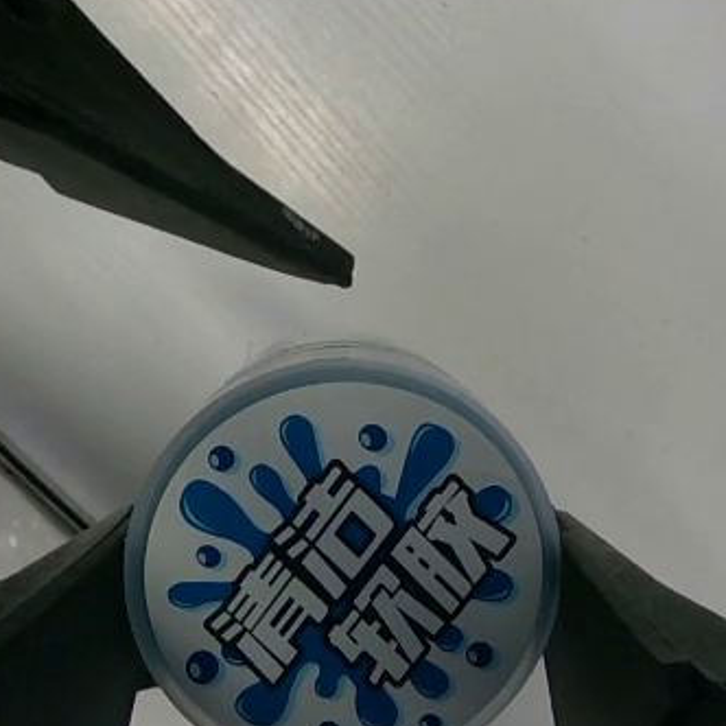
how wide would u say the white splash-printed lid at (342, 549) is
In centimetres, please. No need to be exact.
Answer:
6 centimetres
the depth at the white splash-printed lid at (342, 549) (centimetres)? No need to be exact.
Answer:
12 centimetres
